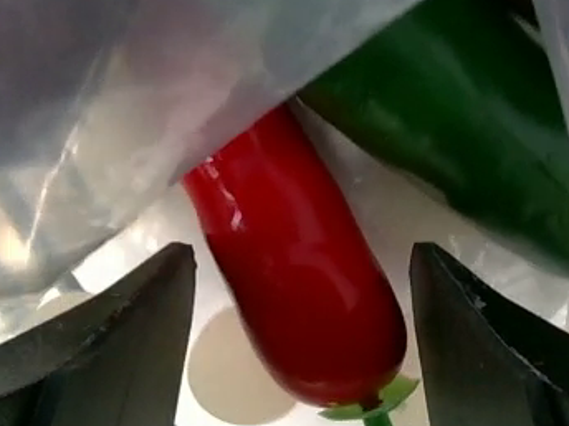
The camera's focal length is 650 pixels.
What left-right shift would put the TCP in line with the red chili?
right by 0.5 centimeters
